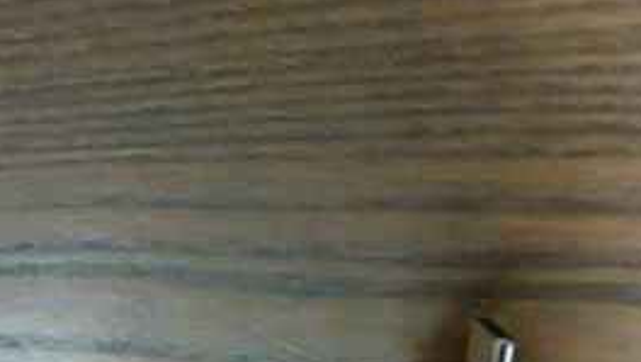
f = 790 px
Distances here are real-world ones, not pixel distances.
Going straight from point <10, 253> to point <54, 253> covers 0.7 centimeters.
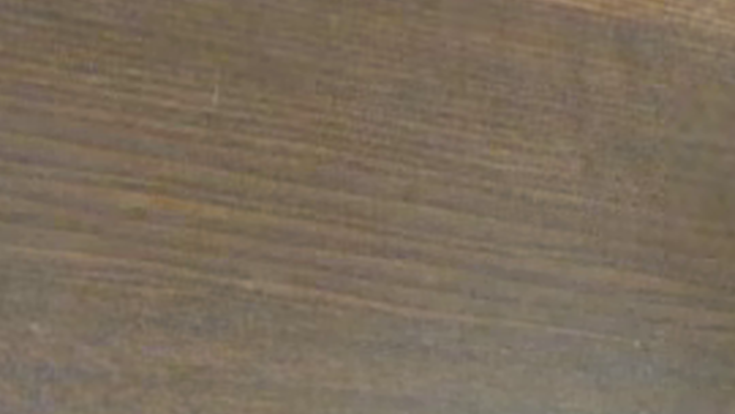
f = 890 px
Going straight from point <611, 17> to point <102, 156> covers 15.9 centimeters.
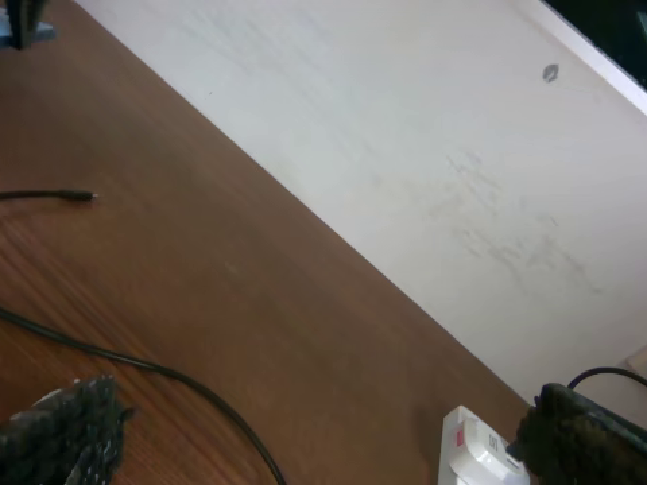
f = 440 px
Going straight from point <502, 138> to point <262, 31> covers 35.0 centimeters.
